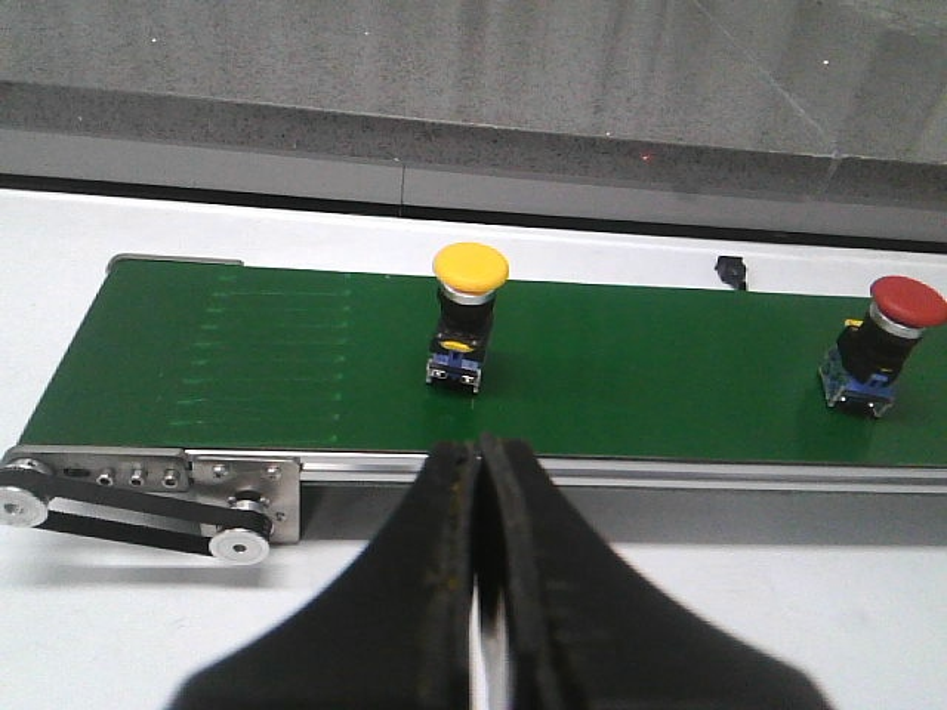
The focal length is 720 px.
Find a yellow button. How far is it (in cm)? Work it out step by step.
Position in the image: (471, 266)
Edges: (434, 268), (508, 268)
Size in pixels = 508 - 434 = 74 px
Actual size: about 3.6 cm
Depth = focal length * actual size / size in pixels = 720 * 3.6 / 74 = 35.0 cm
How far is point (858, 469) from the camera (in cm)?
38.1
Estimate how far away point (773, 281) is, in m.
0.637
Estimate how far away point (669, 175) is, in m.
0.631
